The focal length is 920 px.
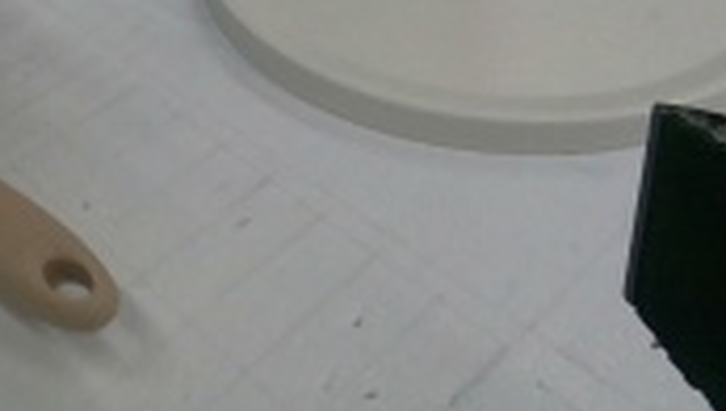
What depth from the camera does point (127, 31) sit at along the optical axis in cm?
29.9

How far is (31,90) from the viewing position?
0.277m

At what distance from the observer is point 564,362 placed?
0.225 metres

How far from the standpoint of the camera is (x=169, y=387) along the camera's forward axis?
21.2 cm

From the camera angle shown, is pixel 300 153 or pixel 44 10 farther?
pixel 44 10

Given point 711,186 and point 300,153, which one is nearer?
point 711,186

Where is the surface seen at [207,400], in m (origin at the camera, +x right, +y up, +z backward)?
(-0.036, -0.045, -0.211)

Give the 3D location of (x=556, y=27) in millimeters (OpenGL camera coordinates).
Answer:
(57, 55, -290)

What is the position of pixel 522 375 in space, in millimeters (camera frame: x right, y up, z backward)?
(35, -38, -221)

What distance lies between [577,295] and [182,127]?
11.8 cm

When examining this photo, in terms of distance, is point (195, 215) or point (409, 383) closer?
point (409, 383)

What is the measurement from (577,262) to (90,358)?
0.123 meters

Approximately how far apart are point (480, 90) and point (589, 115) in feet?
0.098

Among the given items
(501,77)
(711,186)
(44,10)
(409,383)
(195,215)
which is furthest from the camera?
(44,10)

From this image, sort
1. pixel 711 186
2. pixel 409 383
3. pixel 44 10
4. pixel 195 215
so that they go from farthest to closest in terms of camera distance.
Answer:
pixel 44 10 > pixel 195 215 > pixel 409 383 > pixel 711 186

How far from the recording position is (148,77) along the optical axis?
283 mm

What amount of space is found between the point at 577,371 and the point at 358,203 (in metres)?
0.069

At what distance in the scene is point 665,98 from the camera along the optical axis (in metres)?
0.270

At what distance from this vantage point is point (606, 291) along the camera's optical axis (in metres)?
0.239

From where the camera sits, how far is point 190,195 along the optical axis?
251 mm

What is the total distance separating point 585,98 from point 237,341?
0.121m

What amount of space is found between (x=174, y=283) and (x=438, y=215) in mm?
73

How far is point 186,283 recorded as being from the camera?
0.232 m
